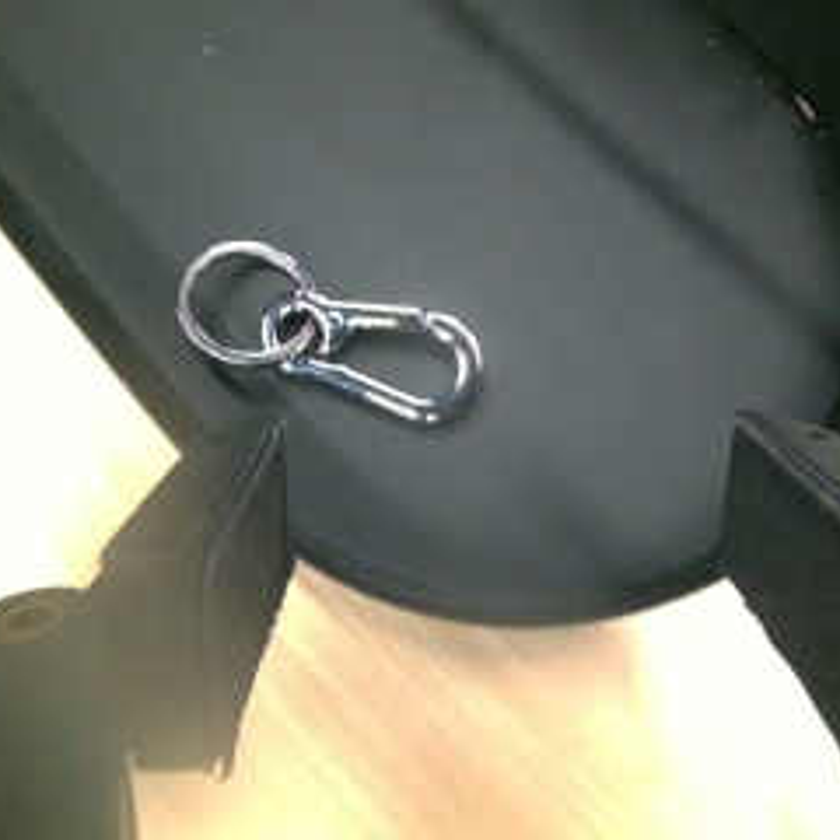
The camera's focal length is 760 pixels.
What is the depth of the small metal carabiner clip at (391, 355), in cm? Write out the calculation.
True size ≈ 4.9 cm
Opposite edges: (268, 315), (477, 384)
Size in the image = √((477 − 268)² + (384 − 315)²) = 220 px
Distance from the camera = focal length × true size / size in the image = 760 × 4.9 / 220 = 16.9 cm
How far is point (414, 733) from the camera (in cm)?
15.4
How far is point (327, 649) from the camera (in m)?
0.158
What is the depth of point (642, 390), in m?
0.163
